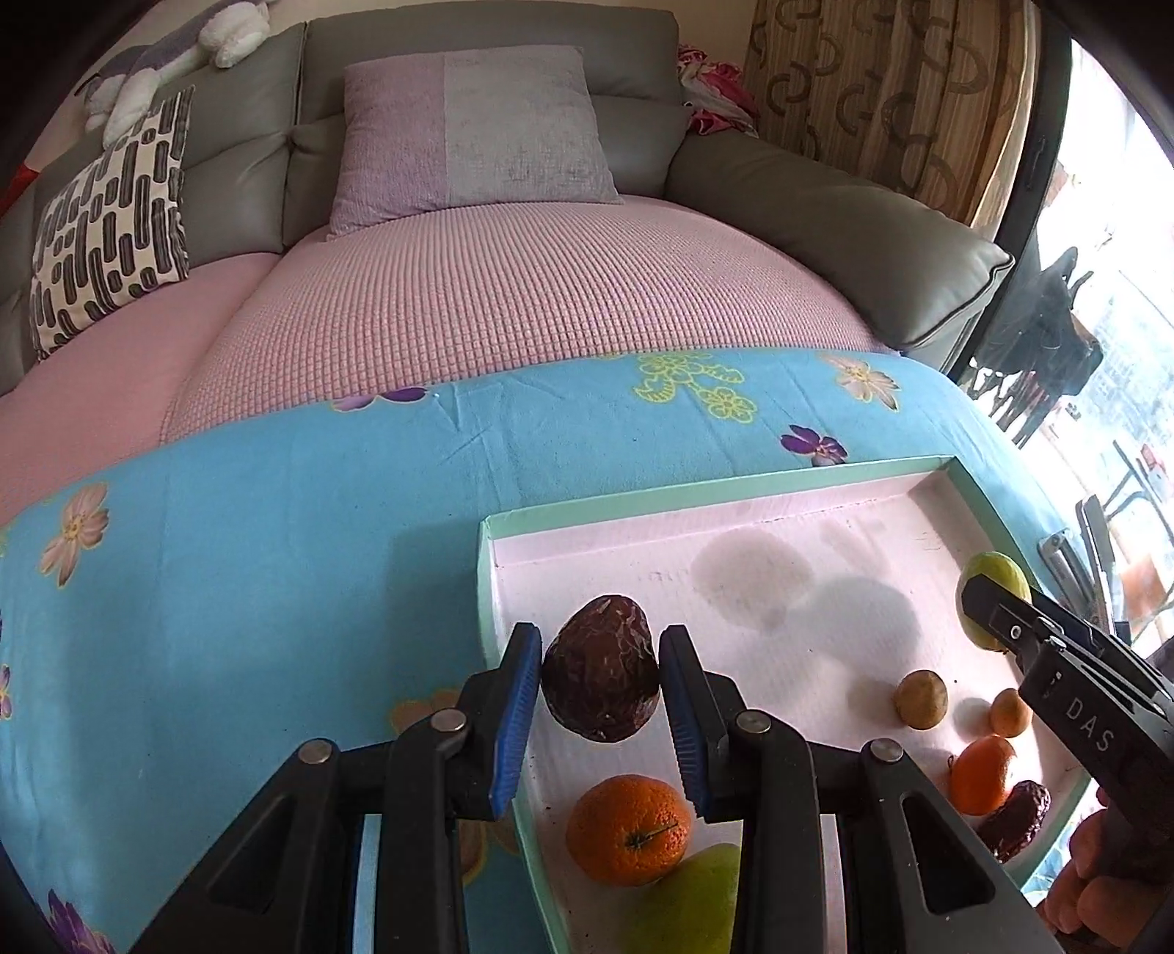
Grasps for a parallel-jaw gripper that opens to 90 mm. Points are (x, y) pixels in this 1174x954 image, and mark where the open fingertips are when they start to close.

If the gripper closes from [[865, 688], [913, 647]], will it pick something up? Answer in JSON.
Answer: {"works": false, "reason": "slips"}

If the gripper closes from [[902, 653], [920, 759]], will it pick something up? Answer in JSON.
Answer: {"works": true}

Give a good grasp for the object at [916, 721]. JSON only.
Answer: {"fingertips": [[897, 632], [922, 782]]}

